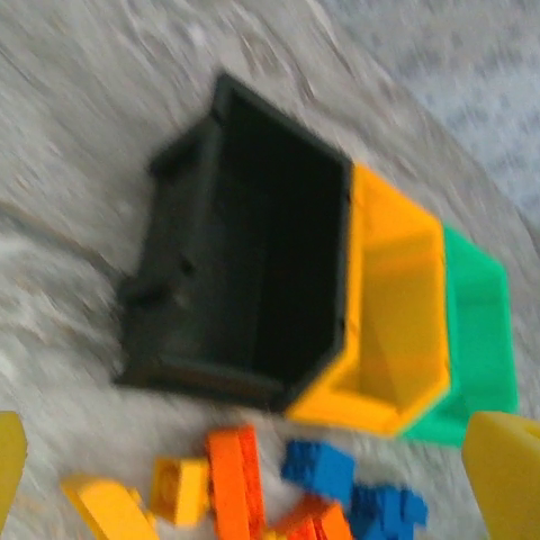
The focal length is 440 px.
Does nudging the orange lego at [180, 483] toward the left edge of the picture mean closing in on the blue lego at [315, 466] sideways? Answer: No
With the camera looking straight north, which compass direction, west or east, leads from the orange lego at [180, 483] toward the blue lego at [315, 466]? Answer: East
